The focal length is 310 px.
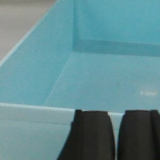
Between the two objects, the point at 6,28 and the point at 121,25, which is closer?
the point at 121,25

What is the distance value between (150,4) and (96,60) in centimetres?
12.6

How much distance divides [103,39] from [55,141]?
1.016ft

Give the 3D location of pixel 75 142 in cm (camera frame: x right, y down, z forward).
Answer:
(-0.1, 1.8, 9.2)

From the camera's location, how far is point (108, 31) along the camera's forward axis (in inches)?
21.16

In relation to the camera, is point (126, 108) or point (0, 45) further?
point (0, 45)

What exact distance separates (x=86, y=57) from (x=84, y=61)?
13mm

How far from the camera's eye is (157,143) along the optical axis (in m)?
0.090

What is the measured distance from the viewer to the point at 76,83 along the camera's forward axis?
1.473 ft

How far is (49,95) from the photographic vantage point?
429mm

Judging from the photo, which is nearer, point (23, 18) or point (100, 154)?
point (100, 154)

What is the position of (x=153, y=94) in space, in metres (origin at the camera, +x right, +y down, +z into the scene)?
(0.099, 0.020, 0.417)

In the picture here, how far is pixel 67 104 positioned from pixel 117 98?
0.214 ft

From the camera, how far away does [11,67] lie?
0.317 metres

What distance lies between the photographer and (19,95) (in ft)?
1.130

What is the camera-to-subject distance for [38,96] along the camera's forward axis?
396 millimetres

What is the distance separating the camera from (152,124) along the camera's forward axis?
100mm
